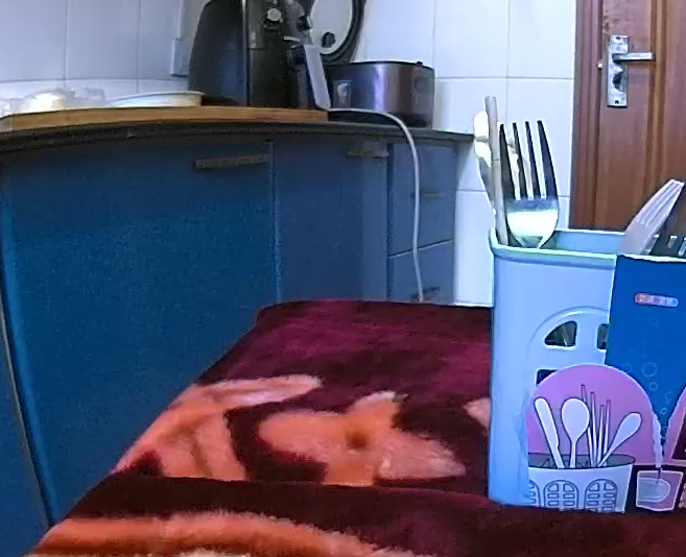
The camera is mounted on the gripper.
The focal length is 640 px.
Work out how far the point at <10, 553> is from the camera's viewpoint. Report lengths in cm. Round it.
approximately 59 cm
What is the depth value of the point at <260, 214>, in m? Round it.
approximately 0.95 m
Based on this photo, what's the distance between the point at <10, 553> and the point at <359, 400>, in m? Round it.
approximately 0.49 m
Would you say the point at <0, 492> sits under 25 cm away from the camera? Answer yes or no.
no
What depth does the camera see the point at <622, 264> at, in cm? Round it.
approximately 21 cm
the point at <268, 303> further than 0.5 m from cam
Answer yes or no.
yes
